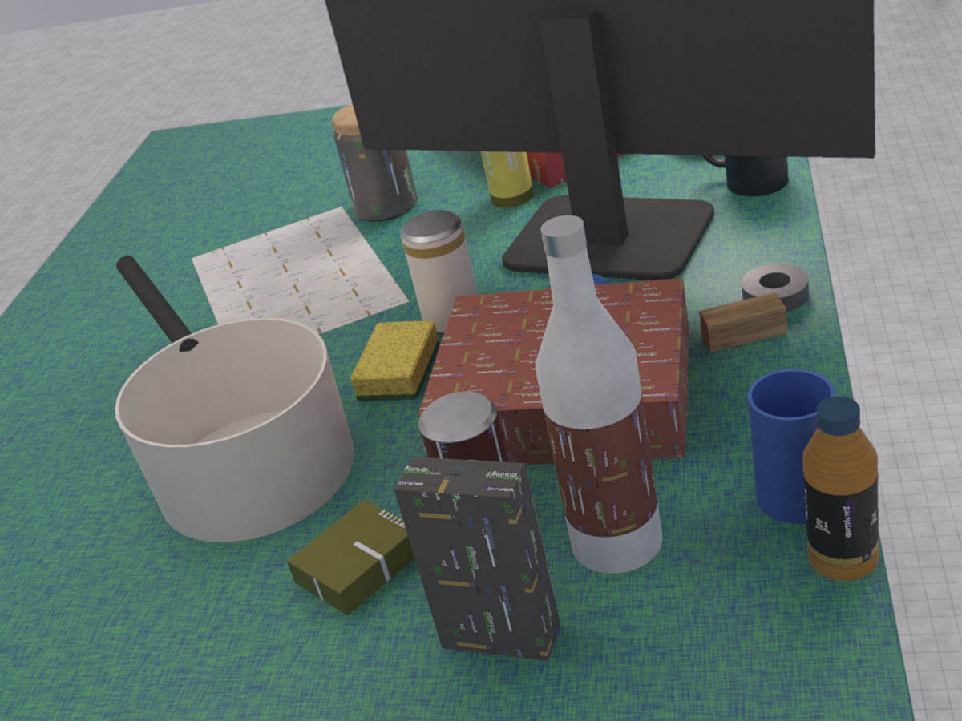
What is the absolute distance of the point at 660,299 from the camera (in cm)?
118.7

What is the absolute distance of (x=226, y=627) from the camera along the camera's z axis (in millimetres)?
1021

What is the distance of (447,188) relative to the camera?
163.0 centimetres

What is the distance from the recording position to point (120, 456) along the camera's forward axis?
1259 millimetres

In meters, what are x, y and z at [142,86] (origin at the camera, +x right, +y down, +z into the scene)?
(-1.408, -1.142, 5.072)

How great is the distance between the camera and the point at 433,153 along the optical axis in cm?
173.2

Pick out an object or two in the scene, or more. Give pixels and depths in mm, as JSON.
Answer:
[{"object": "jar", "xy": [373, 173], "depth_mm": 1542}]

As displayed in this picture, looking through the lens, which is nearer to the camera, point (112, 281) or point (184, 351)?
point (184, 351)

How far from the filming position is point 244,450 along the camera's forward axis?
3.463 feet

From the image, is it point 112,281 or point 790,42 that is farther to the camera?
point 112,281

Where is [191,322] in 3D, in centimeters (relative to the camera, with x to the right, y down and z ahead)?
(-34.6, -4.6, 146.2)

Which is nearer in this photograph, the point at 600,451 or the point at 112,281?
the point at 600,451

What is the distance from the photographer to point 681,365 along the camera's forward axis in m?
1.12

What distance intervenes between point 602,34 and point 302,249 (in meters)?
0.50

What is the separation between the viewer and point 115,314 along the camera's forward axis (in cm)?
151.7

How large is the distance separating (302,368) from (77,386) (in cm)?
33.1

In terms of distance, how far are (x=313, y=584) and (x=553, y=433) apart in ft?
0.83

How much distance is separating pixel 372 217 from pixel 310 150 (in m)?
0.30
